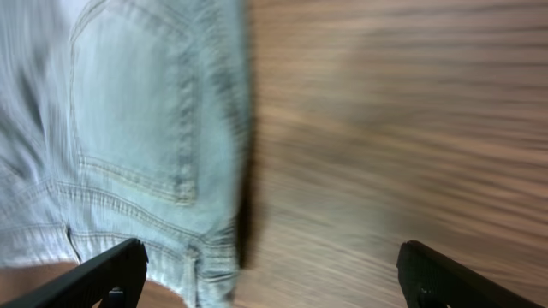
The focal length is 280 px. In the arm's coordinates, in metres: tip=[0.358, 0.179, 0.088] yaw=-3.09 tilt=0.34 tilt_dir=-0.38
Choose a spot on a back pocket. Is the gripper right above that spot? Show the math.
Back pocket: at (134, 81)
Spot straight below the gripper: (317, 166)
Offset right in the image ≈ -0.146 m
Offset up in the image ≈ 0.052 m
Image right, in the arm's axes = (cos(yaw), sin(yaw)) = (cos(-3.09), sin(-3.09)) = (-0.999, -0.052)
Image up, in the arm's axes = (-sin(yaw), cos(yaw)) = (0.052, -0.999)
Move = offset right × image right + offset up × image up = -0.146 × (-0.999, -0.052) + 0.052 × (0.052, -0.999) = (0.149, -0.044) m
Target = tip + move = (0.358, 0.179) + (0.149, -0.044) = (0.507, 0.135) m
Length of the move = √(0.149² + (-0.044)²) = 0.155 m
Lined up (within 0.02 m)? 0.155 ≥ 0.02, so no
